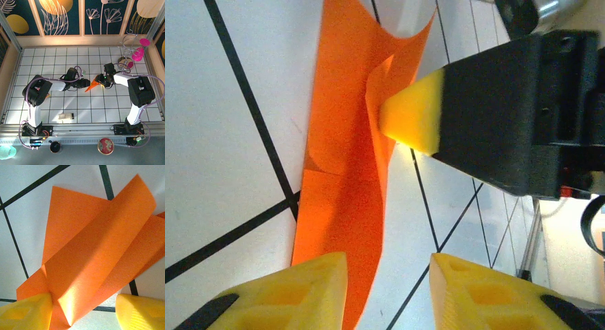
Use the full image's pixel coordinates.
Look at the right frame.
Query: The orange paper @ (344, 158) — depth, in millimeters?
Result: 139mm from the camera.
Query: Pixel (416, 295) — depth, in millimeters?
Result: 187mm from the camera.
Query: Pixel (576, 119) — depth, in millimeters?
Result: 96mm from the camera.
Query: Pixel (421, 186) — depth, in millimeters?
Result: 200mm from the camera.
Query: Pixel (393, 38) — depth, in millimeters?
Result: 177mm from the camera.
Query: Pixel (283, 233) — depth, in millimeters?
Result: 111mm from the camera.
